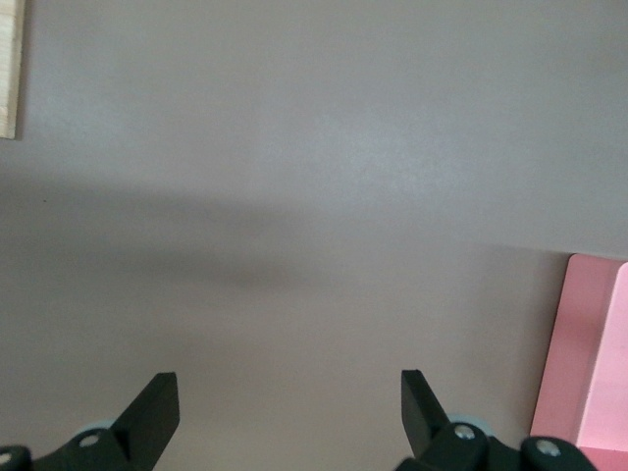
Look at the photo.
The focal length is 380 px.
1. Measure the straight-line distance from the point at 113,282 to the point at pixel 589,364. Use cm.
Approx. 65.3 cm
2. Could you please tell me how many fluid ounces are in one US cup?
8 fluid ounces
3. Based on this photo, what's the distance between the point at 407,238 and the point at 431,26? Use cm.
Approx. 28.5 cm
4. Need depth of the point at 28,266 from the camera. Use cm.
Approx. 54.4 cm
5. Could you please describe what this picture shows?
A mostly bare grey surface is seen between two black gripper fingers, with a pink object partly in view at the right and a pale wooden piece at the top left.
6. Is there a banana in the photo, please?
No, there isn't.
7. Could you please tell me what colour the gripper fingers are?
Black
